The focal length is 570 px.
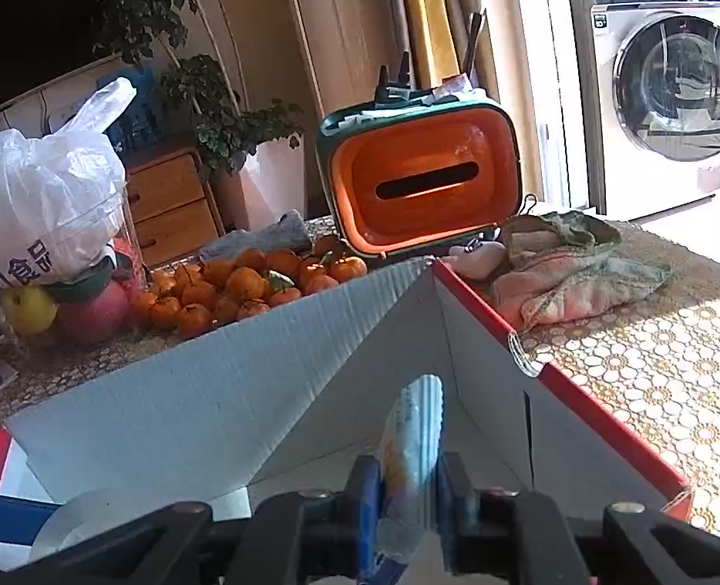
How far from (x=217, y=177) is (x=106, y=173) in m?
1.197

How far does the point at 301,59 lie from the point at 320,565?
180.2 cm

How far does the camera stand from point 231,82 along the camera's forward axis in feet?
5.583

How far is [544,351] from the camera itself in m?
0.399

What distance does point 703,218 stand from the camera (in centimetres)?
167.5

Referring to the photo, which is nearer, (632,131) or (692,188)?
(632,131)

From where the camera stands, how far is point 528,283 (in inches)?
16.89

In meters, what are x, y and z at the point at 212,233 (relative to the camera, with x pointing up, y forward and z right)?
(0.184, 1.717, -0.453)

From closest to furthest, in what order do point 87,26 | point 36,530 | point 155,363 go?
point 36,530, point 155,363, point 87,26

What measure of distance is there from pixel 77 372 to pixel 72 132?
0.829 feet

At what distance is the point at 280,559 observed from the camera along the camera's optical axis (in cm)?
7.0

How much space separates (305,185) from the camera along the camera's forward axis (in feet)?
6.281

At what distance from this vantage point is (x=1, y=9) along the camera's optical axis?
144.9cm

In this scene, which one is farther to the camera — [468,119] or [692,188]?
[692,188]

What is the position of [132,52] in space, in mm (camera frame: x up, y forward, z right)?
(739, 1560, -705)

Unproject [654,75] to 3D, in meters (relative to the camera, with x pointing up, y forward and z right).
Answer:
(0.675, 1.480, 0.869)

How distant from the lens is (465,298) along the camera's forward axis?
28.6cm

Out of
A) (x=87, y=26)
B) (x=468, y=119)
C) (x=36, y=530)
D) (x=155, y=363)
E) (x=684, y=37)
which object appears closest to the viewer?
(x=36, y=530)

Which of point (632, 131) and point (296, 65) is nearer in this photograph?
point (632, 131)

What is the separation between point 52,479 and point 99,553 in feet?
0.930

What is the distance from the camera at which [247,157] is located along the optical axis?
162.2 cm

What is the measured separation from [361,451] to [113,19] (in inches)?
64.35

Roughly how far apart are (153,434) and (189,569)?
0.859 ft
